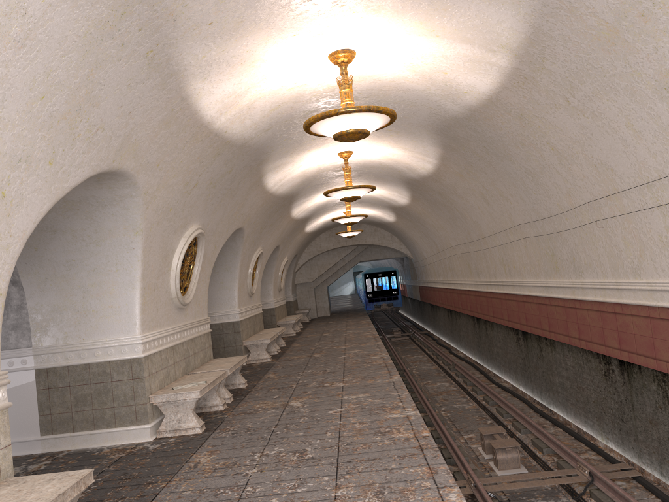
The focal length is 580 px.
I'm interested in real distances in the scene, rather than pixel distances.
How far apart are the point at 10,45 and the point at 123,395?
14.9 ft

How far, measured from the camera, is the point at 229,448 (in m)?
6.03

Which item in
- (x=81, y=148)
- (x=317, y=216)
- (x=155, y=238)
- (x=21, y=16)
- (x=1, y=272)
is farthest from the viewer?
(x=317, y=216)

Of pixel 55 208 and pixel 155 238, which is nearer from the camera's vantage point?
pixel 55 208

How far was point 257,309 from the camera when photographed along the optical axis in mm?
15390

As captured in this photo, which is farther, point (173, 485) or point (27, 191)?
point (173, 485)

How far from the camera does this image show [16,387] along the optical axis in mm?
6811

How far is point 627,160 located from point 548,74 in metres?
1.13

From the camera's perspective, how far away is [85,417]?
677cm

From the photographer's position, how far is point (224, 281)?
12.8 metres

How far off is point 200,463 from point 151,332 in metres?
2.11

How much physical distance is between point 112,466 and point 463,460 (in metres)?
4.11

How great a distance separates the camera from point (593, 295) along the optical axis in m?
7.36

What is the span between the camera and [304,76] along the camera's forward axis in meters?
6.64

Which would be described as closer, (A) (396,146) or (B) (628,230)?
(B) (628,230)

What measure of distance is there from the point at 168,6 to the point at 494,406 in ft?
29.6

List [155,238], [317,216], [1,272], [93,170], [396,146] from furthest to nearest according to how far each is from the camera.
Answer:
1. [317,216]
2. [396,146]
3. [155,238]
4. [93,170]
5. [1,272]

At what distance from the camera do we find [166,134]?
5779mm

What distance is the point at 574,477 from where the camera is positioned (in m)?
6.60

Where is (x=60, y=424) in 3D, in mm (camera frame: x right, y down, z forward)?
(-3206, 2029, 6776)

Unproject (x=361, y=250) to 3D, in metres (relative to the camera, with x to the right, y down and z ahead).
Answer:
(1.26, -0.02, 26.99)

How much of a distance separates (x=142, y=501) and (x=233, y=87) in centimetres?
400

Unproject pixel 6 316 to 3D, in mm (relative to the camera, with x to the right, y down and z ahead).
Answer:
(-3879, 776, 6845)
